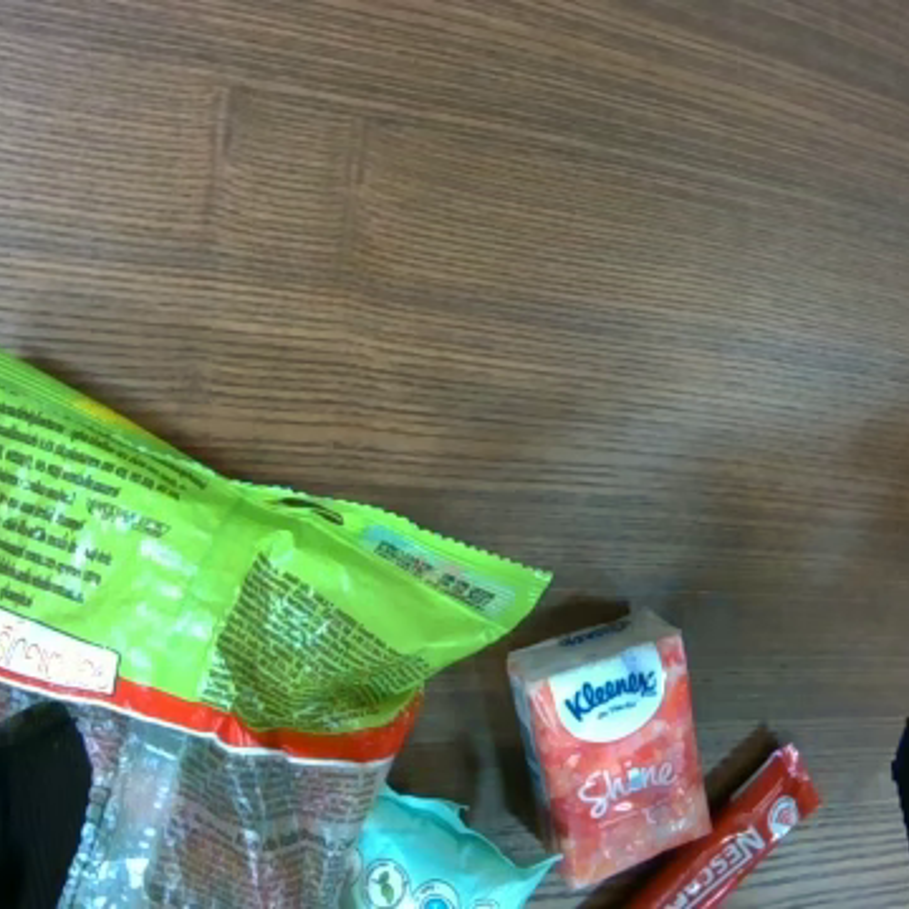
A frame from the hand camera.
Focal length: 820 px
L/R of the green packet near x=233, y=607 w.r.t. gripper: Left.
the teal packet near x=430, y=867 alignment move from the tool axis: Left by 1.8 cm and down by 13.5 cm.
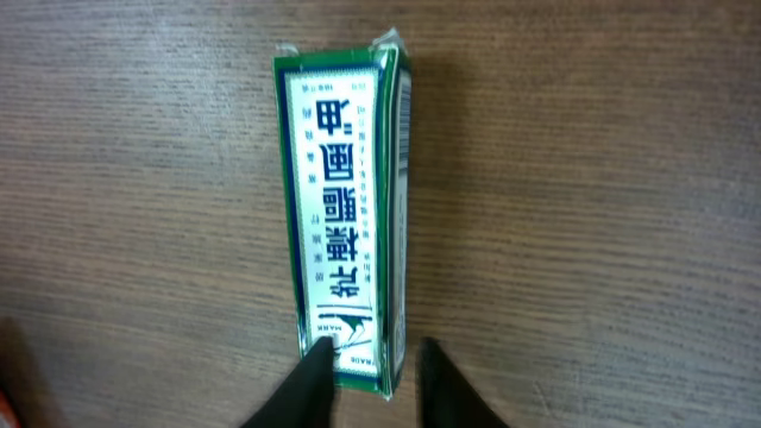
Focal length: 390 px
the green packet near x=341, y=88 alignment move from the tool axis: Left by 0.8 cm and up by 6.0 cm.
